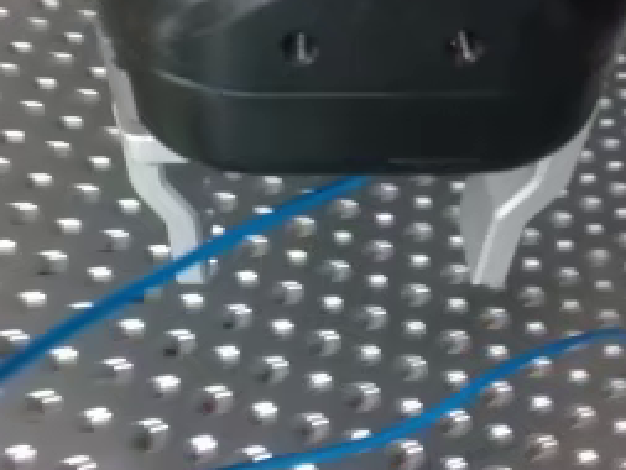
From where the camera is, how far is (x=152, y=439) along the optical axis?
19.3 centimetres

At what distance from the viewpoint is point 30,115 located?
0.814ft

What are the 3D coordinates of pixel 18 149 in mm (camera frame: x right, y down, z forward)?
(-94, -27, 237)

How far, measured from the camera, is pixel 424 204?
27.9 cm

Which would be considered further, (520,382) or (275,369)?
(520,382)

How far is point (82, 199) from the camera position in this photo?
233 millimetres

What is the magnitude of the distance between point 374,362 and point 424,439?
0.03 m

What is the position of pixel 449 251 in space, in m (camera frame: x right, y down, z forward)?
(0.048, 0.006, 0.268)

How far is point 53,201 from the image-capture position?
22.9 cm

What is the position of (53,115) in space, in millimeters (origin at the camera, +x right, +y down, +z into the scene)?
(-88, -41, 251)

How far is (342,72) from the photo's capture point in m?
0.08

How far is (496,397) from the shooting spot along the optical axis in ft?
0.77

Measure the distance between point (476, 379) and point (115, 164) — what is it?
0.14 m

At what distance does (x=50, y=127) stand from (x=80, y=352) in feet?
0.28

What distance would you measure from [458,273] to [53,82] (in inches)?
6.17

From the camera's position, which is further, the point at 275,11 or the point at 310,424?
the point at 310,424

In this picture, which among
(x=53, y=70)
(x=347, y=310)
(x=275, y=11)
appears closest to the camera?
(x=275, y=11)

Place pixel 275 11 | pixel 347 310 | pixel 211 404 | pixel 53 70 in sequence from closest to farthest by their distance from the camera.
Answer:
pixel 275 11 < pixel 211 404 < pixel 347 310 < pixel 53 70

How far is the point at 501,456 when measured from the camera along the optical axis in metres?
0.22

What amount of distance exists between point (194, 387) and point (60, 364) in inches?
1.42

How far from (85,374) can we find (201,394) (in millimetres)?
32

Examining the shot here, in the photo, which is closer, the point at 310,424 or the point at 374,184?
the point at 310,424

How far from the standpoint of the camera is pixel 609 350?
0.26 m
